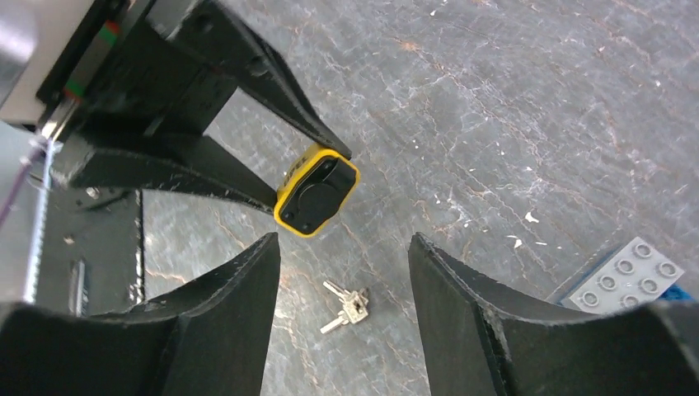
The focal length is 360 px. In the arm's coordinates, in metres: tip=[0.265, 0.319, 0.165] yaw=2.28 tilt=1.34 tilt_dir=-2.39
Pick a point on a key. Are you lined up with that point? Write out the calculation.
Key: pixel (340, 321)
Spot straight below the gripper: (378, 303)
Offset right in the image ≈ -0.031 m
Offset up in the image ≈ -0.013 m
Image right, in the arm's axes = (cos(yaw), sin(yaw)) = (cos(2.28), sin(2.28)) = (-0.651, 0.759)
Image up, in the arm's axes = (-sin(yaw), cos(yaw)) = (-0.759, -0.651)
Move = offset right × image right + offset up × image up = -0.031 × (-0.651, 0.759) + (-0.013) × (-0.759, -0.651) = (0.030, -0.015) m
Target = tip + move = (0.265, 0.319) + (0.030, -0.015) = (0.295, 0.304) m
Length of the move = √(0.030² + (-0.015)²) = 0.034 m
Lined up (within 0.02 m)? 0.034 ≥ 0.02, so no
